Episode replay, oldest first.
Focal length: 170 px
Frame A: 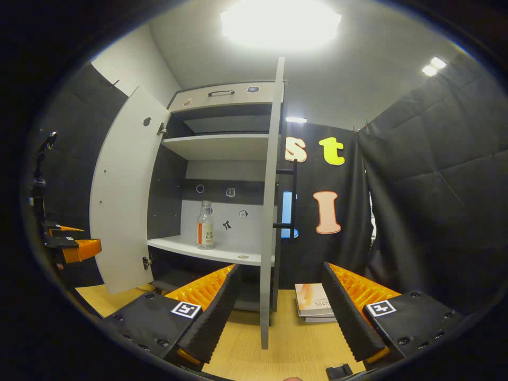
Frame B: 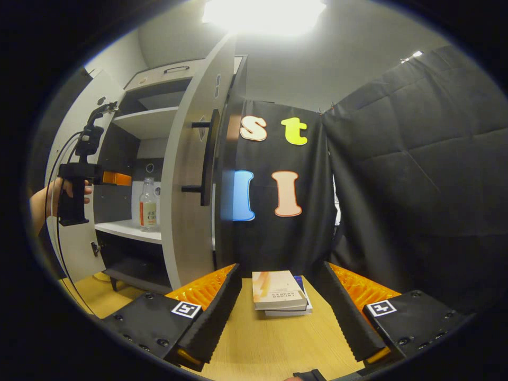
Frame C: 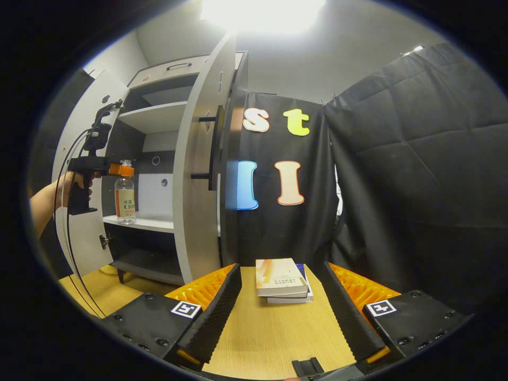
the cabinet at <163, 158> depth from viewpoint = 68.0 centimetres
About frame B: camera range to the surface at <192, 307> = 6.7 centimetres
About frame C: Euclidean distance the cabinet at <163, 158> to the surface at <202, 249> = 59.1 centimetres
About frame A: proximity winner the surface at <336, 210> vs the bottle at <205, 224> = The bottle at <205, 224>
